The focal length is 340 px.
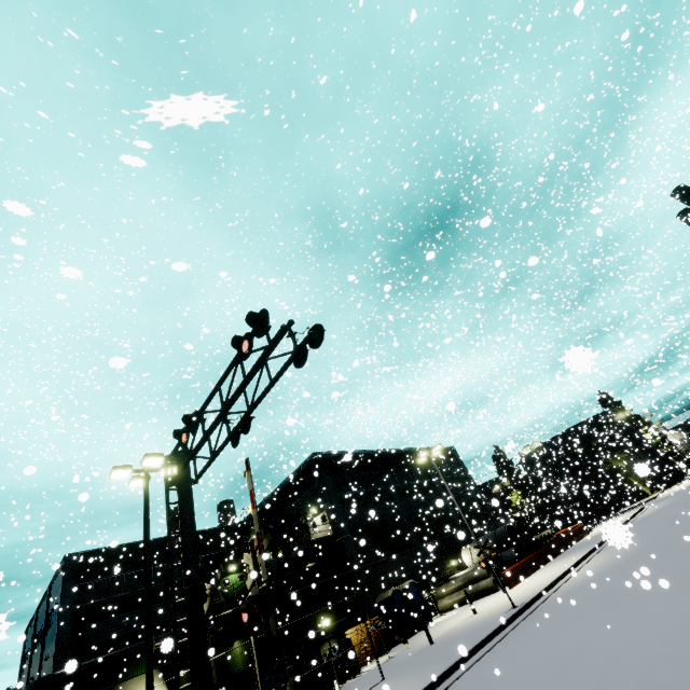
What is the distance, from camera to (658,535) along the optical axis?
60.7 ft

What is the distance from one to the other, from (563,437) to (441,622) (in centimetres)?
4176

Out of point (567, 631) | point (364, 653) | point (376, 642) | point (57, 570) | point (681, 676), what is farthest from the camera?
point (57, 570)

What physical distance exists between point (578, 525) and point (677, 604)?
3212cm

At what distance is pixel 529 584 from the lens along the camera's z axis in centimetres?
2045

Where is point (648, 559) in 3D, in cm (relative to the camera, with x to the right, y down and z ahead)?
(1265, 892, 1438)

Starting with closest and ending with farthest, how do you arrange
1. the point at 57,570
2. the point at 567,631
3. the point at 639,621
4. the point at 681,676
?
the point at 681,676 → the point at 639,621 → the point at 567,631 → the point at 57,570

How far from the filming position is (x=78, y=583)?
29.0 m

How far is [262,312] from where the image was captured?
8.02 m

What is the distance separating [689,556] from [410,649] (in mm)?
14761

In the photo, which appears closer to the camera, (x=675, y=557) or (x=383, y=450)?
(x=675, y=557)

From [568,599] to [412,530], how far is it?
20729 mm

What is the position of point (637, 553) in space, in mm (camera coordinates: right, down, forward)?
(13933, 9930, 16422)

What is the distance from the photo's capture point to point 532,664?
909cm

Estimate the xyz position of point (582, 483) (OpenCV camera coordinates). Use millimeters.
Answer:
(35616, 20756, 51688)

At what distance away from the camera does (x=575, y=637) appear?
9531 millimetres

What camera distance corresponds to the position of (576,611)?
38.9 ft

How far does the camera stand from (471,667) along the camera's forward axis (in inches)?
444

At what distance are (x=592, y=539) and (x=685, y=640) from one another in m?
27.8

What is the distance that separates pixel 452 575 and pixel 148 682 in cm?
3007

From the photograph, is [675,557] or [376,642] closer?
[675,557]

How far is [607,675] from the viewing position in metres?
6.72

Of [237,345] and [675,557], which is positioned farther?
[675,557]
